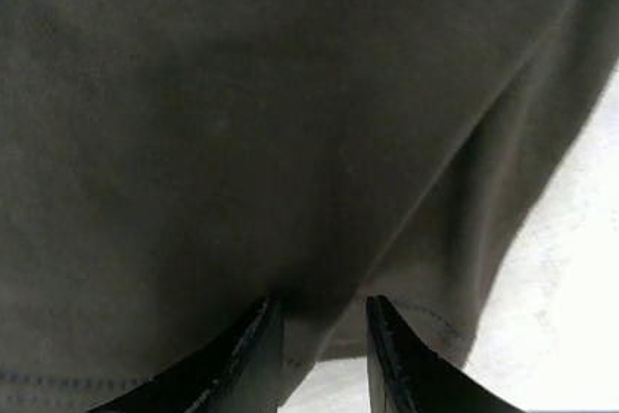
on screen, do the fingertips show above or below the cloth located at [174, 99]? below
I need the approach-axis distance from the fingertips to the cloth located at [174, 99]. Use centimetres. 1.5
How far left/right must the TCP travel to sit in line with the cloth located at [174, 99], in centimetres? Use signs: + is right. -3.0
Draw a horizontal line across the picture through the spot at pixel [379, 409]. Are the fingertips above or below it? above
